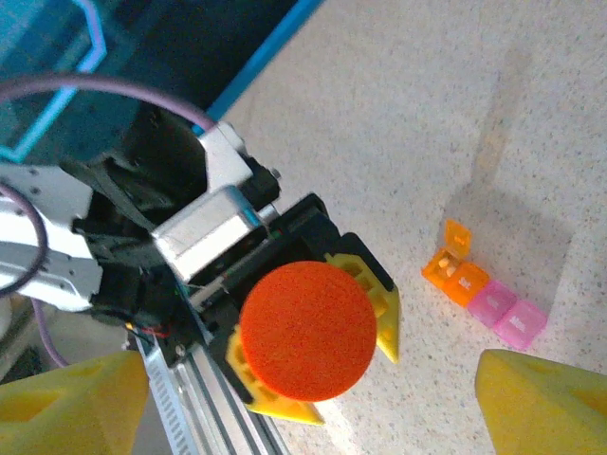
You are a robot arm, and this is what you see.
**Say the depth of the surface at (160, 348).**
56.0 cm

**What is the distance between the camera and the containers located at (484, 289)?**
34.5 cm

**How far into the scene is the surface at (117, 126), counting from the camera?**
20.1 cm

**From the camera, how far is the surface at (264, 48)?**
74.4 cm

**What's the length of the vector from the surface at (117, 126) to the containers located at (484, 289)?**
32.6 cm

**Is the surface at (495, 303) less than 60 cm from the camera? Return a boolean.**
True

